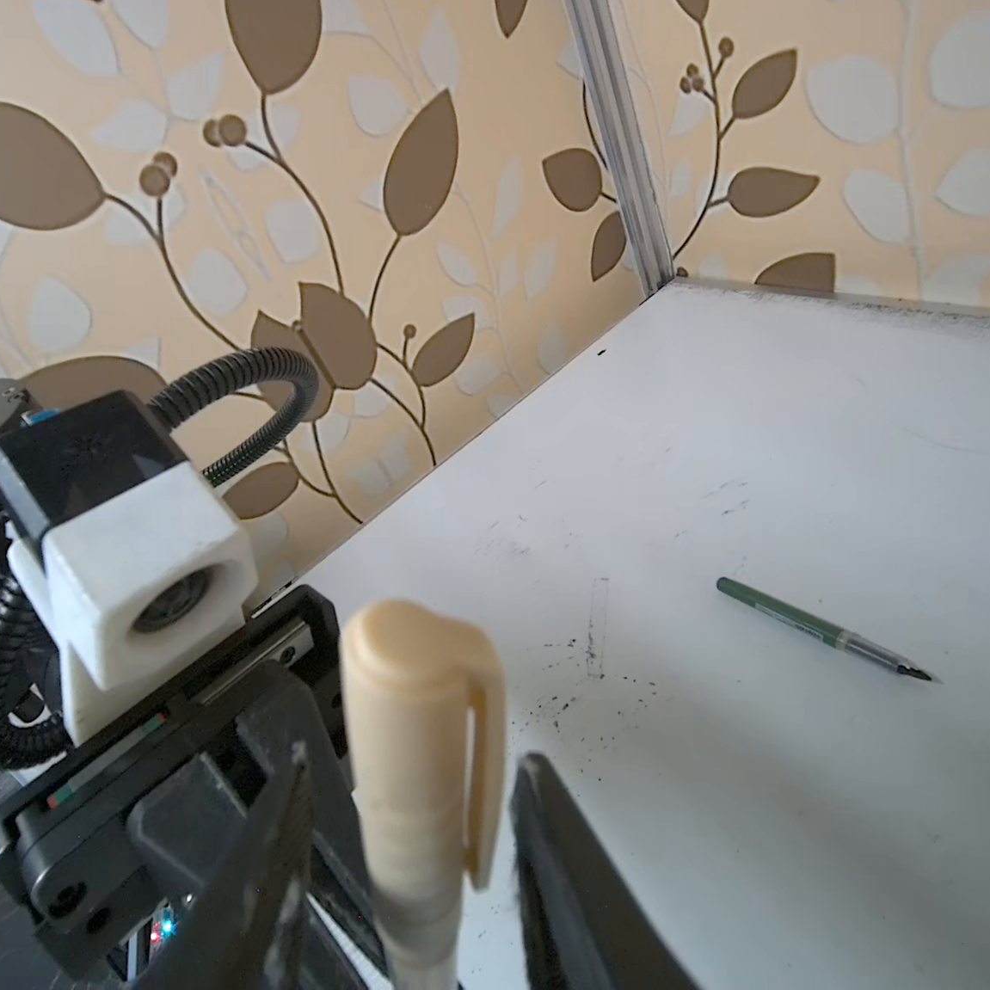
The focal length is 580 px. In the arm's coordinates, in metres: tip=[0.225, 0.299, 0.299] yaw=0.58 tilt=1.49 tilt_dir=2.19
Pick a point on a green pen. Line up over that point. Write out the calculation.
Green pen: at (825, 630)
Spot straight below the gripper: below the picture
Offset right in the picture: about 0.156 m
Offset up in the picture: about 0.198 m
Picture right, in the arm's axes = (cos(yaw), sin(yaw)) = (cos(0.58), sin(0.58)) = (0.836, 0.548)
Picture up, in the arm's axes = (-sin(yaw), cos(yaw)) = (-0.548, 0.836)
Move = offset right * picture right + offset up * picture up = 0.156 * (0.836, 0.548) + 0.198 * (-0.548, 0.836) = (0.022, 0.251) m
Goal = tip + move = (0.225, 0.299) + (0.022, 0.251) = (0.247, 0.550) m
Length of the move = sqrt(0.022^2 + 0.251^2) = 0.252 m
Lined up before moving (within 0.02 m)? 0.252 >= 0.02, so no
